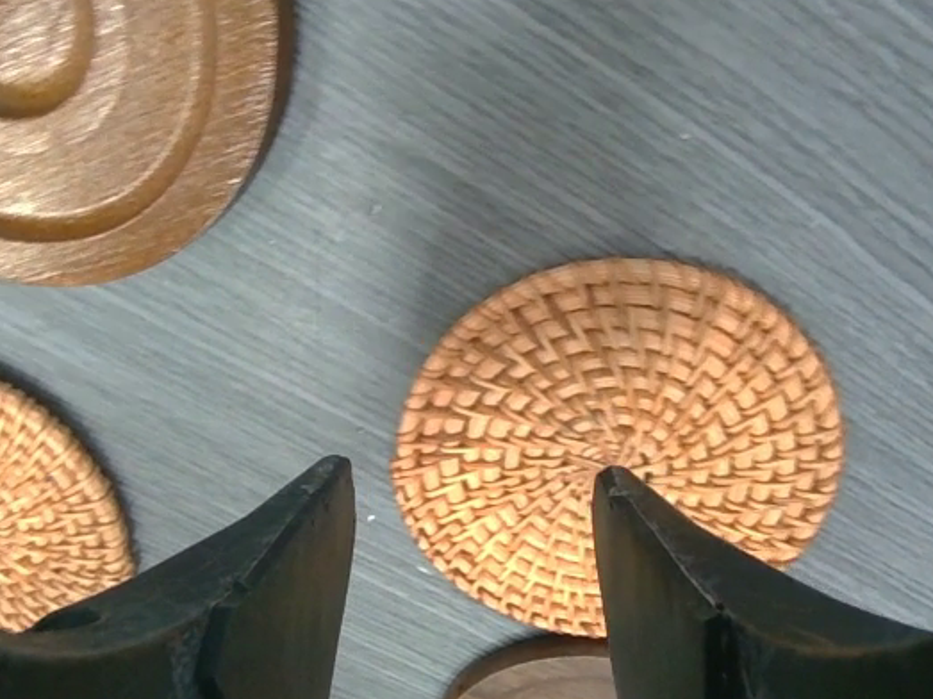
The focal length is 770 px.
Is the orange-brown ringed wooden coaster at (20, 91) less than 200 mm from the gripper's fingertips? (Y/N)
Y

